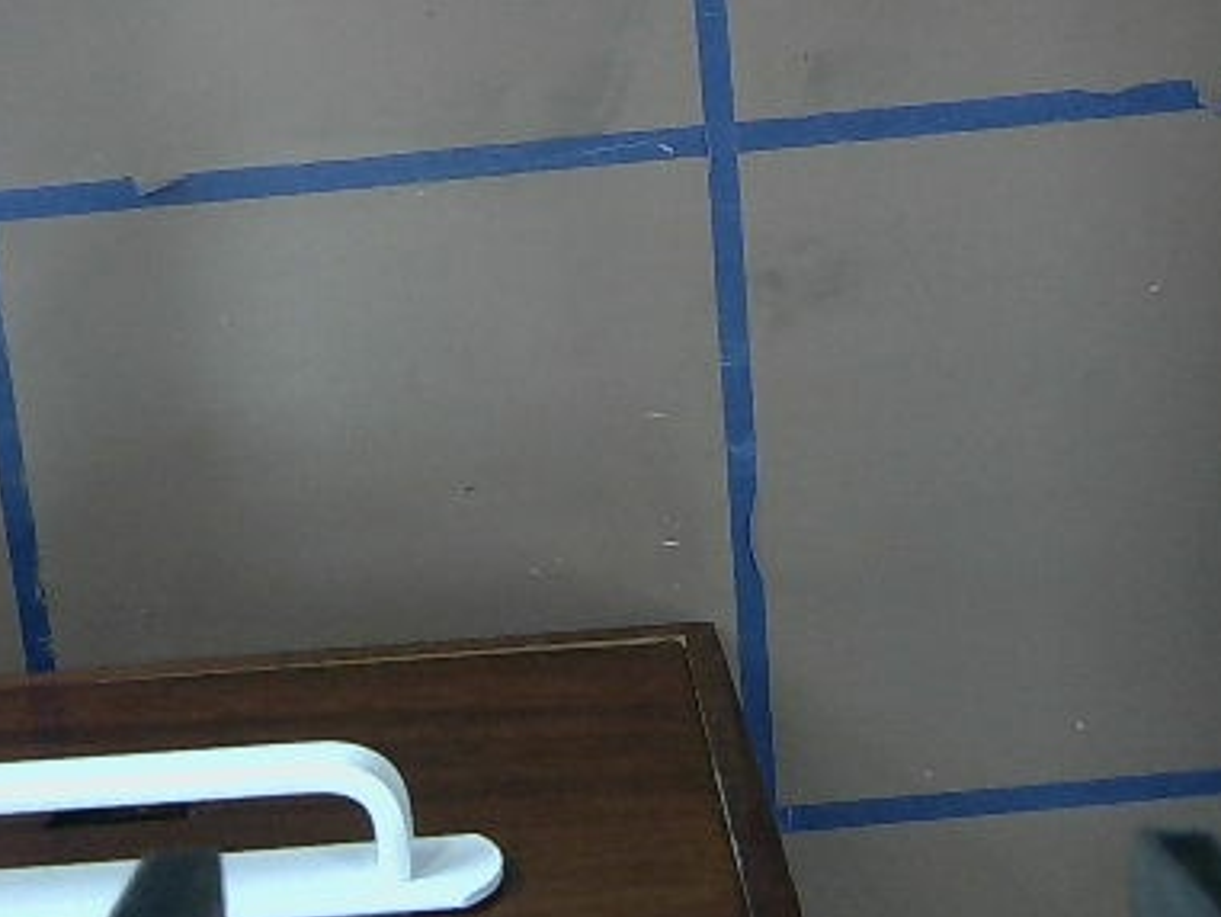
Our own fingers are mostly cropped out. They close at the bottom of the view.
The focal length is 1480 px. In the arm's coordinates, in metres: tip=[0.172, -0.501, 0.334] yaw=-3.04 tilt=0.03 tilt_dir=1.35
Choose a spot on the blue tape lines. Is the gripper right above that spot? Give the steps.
Blue tape lines: pixel (719, 133)
Where the gripper would land: (607, 374)
Gap right in the picture ≈ 0.037 m
Gap up in the picture ≈ 0.080 m
Picture right, in the arm's axes = (cos(yaw), sin(yaw)) = (cos(-3.04), sin(-3.04)) = (-0.995, -0.101)
Picture up, in the arm's axes = (-sin(yaw), cos(yaw)) = (0.101, -0.995)
Move = gap right × picture right + gap up × picture up = 0.037 × (-0.995, -0.101) + 0.080 × (0.101, -0.995) = (-0.029, -0.083) m
Target = tip + move = (0.172, -0.501) + (-0.029, -0.083) = (0.143, -0.584) m
Distance to move = √((-0.029)² + (-0.083)²) = 0.088 m
Lined up (within 0.02 m)? 0.088 ≥ 0.02, so no
